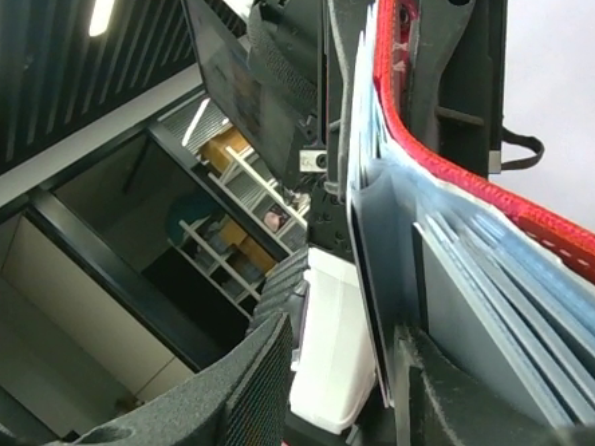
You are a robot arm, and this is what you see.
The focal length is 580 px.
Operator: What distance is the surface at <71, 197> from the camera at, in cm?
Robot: 420.2 centimetres
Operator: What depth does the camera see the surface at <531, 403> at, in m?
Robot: 0.090 metres
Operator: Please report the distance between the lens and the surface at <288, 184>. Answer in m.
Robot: 0.849 metres
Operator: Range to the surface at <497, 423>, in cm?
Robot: 7.4 centimetres
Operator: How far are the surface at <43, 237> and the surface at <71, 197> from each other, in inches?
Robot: 13.4 inches
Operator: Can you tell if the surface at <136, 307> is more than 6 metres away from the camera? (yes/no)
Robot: no
